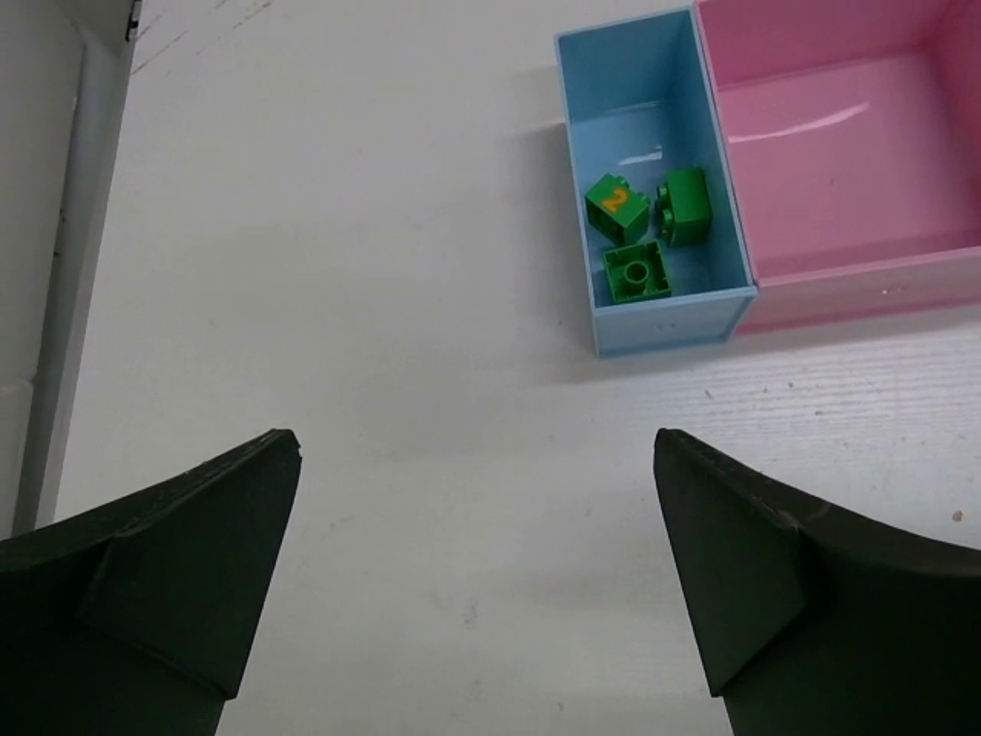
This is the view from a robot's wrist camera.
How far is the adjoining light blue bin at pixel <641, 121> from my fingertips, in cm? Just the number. 30.5
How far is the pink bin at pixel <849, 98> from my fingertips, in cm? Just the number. 35.2
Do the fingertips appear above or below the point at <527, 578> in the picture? above
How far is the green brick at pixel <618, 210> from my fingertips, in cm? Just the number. 22.3
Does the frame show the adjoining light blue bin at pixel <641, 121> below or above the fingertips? above
